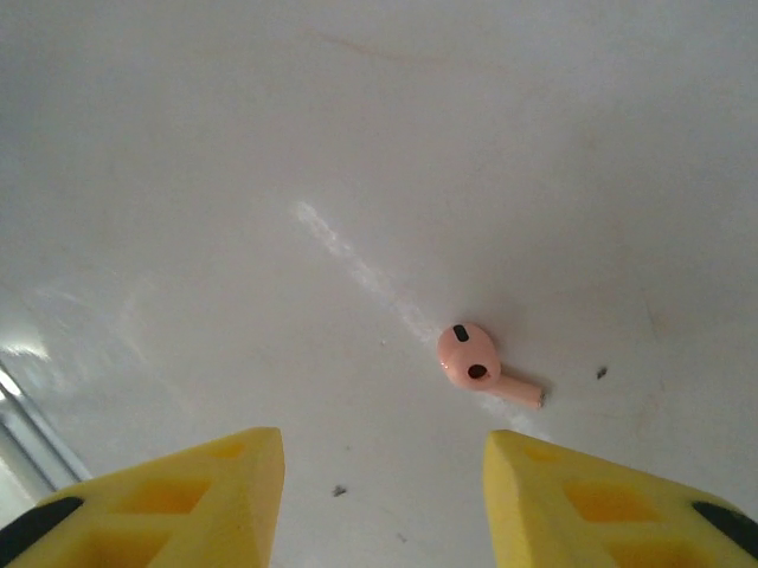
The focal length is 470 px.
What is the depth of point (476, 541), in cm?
15.0
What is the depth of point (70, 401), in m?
0.239
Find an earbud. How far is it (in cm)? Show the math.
Pixel: (467, 352)
Edge pixels: (443, 331), (512, 400)
Apparent size = sqrt((512 - 443)^2 + (400 - 331)^2) = 98 px
Physical size ≈ 2.7 cm
Distance = focal length * physical size / apparent size = 470 * 2.7 / 98 = 12.9 cm
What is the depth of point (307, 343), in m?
0.159
